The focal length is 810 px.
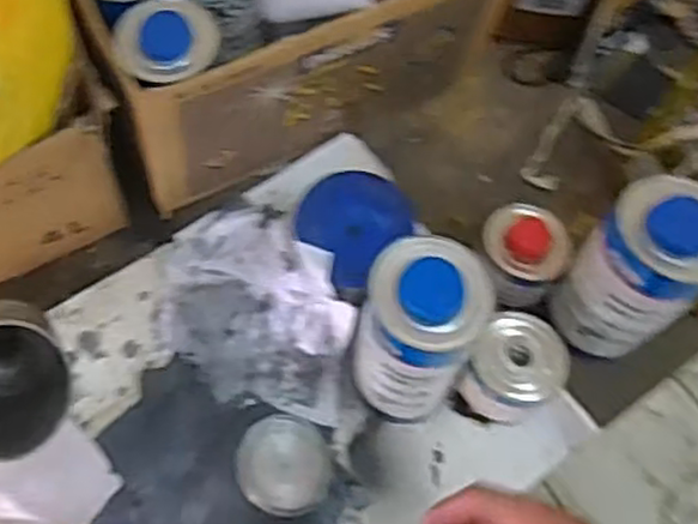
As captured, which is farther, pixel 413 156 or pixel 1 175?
pixel 413 156

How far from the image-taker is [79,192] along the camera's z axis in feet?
2.182

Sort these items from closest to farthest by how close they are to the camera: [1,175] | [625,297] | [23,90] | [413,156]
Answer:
[23,90]
[1,175]
[625,297]
[413,156]

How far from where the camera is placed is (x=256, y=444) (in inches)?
27.04

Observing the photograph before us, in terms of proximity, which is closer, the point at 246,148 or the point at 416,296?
the point at 416,296

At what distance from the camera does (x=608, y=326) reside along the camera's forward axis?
71.6cm

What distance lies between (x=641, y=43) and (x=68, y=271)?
656mm

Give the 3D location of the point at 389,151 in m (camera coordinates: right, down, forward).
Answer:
(0.039, -0.115, 0.840)

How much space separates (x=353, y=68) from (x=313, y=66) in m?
0.054

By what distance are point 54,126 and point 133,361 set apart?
0.241m

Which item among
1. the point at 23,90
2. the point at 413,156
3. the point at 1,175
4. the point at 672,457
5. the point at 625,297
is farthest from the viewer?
the point at 672,457

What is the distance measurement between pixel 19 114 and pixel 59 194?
12.7 centimetres

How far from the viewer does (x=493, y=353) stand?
0.693m

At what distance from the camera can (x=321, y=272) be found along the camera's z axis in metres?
0.673

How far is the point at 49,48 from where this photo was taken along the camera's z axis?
56.7cm

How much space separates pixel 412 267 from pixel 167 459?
28.0cm

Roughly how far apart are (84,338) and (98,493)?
0.133 meters

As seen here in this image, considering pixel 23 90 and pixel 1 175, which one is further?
pixel 1 175

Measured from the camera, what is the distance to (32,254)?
729mm

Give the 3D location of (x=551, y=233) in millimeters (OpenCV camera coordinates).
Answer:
(172, -30, 748)

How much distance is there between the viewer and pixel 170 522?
26.82 inches

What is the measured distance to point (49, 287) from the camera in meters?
0.778

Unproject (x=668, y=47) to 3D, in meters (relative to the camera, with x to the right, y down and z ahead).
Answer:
(0.348, -0.242, 0.933)
